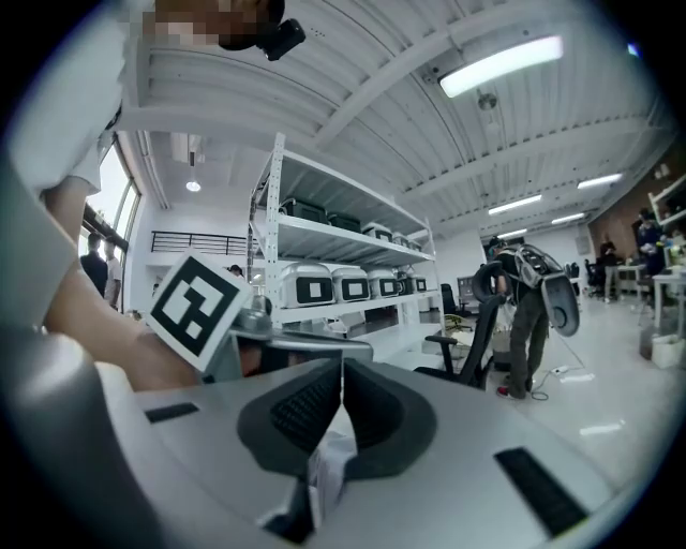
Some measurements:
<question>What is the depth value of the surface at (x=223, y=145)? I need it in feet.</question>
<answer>9.0 feet.</answer>
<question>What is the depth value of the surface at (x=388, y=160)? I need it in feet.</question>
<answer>6.6 feet.</answer>
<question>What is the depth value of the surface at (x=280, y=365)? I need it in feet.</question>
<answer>0.4 feet.</answer>
